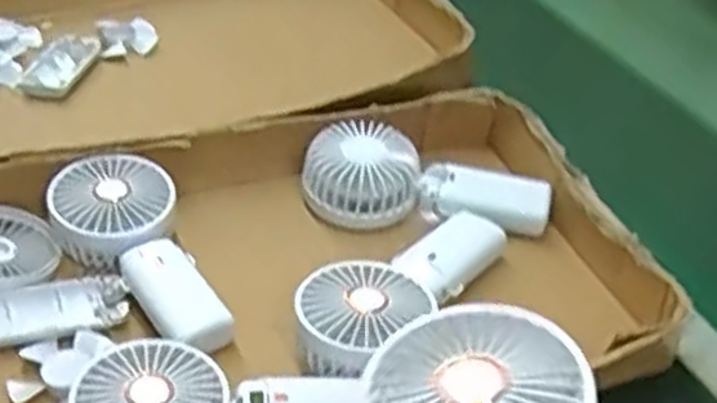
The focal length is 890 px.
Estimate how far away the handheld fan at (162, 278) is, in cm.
61.2
